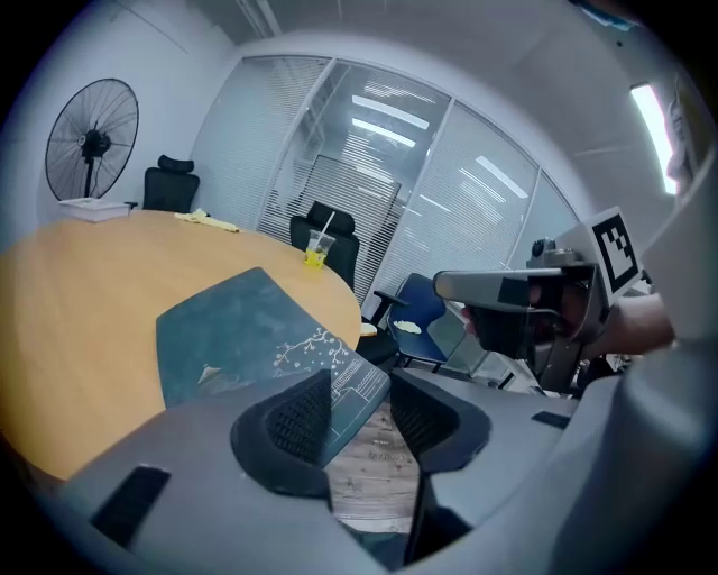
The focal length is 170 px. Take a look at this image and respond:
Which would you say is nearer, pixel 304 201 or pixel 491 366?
pixel 304 201

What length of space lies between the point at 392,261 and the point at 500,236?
1048 millimetres

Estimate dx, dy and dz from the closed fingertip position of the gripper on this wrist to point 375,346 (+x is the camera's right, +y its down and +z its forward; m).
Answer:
(0.069, 0.232, 0.660)

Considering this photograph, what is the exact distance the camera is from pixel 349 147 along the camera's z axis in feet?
3.517

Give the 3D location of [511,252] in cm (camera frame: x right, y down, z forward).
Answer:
(143.6, -32.3, 126.2)

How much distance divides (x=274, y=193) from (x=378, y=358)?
1.380 m

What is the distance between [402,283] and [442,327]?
62.1 cm

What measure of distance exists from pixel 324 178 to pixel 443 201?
3.073 feet

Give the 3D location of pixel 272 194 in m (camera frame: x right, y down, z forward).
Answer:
(-0.692, -0.729, 1.163)

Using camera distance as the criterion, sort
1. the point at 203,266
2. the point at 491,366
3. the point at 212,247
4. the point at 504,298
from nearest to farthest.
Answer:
the point at 504,298 < the point at 203,266 < the point at 212,247 < the point at 491,366

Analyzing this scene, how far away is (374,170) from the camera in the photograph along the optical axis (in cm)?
112.7

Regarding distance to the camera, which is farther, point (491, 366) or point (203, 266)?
point (491, 366)

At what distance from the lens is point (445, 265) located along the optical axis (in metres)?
1.315

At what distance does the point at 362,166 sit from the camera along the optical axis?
3.677 ft

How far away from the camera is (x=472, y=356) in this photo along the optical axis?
1503 millimetres

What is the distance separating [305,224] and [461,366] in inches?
77.65

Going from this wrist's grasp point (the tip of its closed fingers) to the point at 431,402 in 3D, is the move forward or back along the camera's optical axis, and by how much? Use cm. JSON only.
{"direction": "back", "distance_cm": 5.2}

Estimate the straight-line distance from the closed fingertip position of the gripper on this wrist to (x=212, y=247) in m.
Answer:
0.528

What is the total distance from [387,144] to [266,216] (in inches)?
43.65

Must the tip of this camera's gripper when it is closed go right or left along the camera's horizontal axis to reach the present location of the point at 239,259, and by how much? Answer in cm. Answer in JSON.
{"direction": "left", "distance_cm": 32.3}

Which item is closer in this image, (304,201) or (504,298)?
(504,298)

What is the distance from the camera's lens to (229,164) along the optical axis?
102.9cm

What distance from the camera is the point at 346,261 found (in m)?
1.129

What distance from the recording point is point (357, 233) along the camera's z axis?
1268 mm

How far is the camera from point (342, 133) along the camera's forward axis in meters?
1.030

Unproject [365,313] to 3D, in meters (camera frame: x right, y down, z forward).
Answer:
(0.053, 0.239, 1.438)

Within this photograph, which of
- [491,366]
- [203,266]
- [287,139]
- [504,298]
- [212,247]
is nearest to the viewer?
[504,298]
